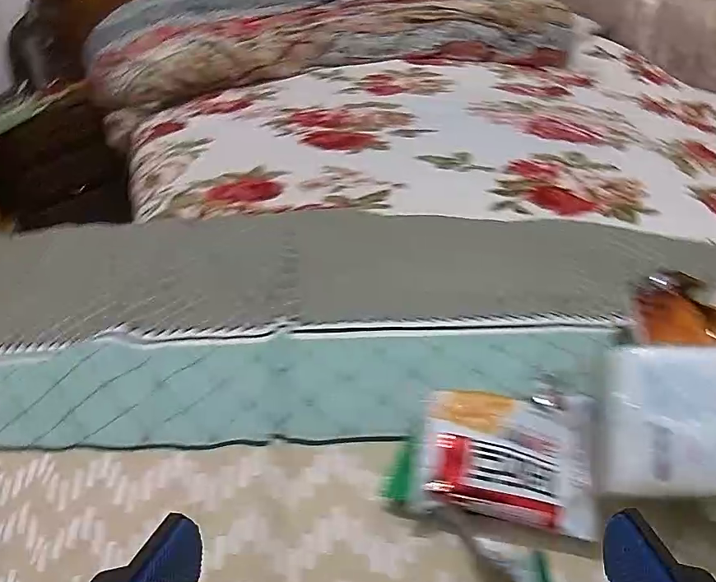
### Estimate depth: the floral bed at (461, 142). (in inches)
30.7

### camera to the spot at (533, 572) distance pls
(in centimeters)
17.9

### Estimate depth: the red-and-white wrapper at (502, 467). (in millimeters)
192

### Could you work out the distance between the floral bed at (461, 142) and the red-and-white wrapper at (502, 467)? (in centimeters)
67.3

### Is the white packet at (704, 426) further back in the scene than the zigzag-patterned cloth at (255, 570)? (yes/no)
no

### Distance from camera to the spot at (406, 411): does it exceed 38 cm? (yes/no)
no

